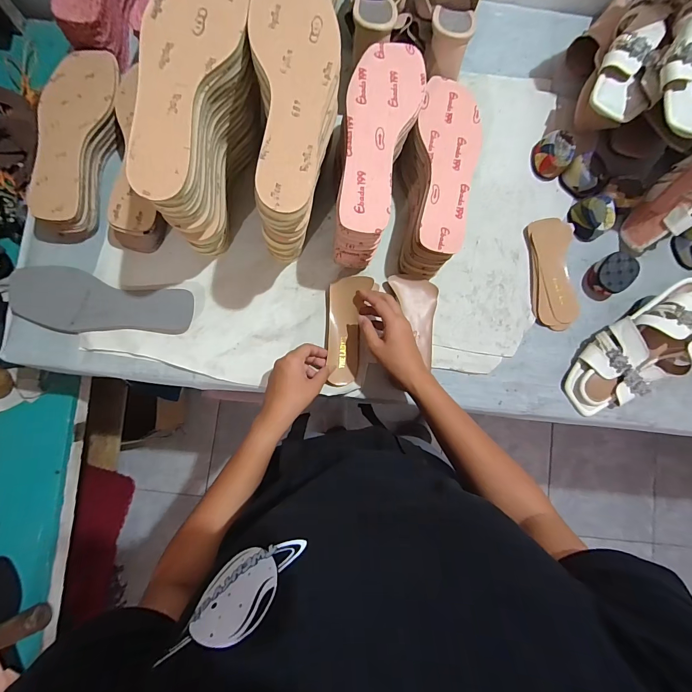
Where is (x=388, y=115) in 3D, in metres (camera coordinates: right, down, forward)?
(0.048, -0.258, 0.390)

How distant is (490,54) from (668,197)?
13.88 inches

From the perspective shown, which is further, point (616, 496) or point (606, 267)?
point (616, 496)

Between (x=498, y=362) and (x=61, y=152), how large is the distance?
66.7 cm

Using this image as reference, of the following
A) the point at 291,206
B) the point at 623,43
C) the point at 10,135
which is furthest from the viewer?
the point at 10,135

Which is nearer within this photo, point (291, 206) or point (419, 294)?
point (291, 206)

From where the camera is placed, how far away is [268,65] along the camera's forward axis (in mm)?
321

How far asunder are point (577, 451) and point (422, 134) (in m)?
1.267

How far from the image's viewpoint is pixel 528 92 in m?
0.551

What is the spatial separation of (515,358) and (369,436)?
270 mm

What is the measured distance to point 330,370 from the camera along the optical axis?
484 mm

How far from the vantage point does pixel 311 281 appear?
1.696 feet

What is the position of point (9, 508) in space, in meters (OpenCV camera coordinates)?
(-0.570, 0.274, 0.589)

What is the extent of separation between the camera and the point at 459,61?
461 millimetres

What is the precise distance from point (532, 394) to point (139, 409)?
104.5cm

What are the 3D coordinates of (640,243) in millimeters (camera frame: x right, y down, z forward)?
(446, -156, 528)

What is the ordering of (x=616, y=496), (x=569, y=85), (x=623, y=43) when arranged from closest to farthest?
(x=623, y=43), (x=569, y=85), (x=616, y=496)

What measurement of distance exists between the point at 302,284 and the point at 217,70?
0.260 metres

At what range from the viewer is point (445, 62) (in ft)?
1.506

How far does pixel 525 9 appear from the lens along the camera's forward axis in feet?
1.890

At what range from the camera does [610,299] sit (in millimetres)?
552

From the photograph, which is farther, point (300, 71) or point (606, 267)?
point (606, 267)

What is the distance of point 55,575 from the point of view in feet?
1.984
